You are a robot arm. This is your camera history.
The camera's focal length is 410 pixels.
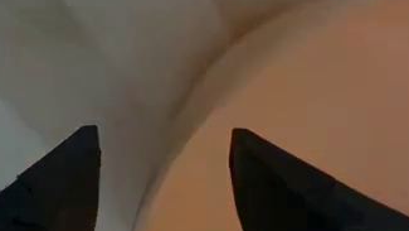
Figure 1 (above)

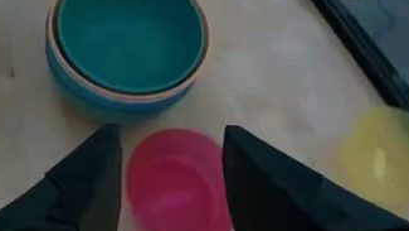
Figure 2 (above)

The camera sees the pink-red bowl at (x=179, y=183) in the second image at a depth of four hundred fifty-one millimetres.
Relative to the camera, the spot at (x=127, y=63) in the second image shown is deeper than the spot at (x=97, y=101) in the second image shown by sixty-one millimetres.
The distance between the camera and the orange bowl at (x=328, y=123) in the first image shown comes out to one hundred ninety-five millimetres.
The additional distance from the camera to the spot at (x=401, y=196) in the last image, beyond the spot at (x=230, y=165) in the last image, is four hundred thirty-one millimetres.
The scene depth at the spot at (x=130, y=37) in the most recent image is four hundred sixty-one millimetres.
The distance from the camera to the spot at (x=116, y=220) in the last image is ninety-two millimetres.
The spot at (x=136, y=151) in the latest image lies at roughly four hundred thirty-one millimetres from the camera.
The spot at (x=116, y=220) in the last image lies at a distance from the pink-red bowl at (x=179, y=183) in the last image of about three hundred sixty-two millimetres.
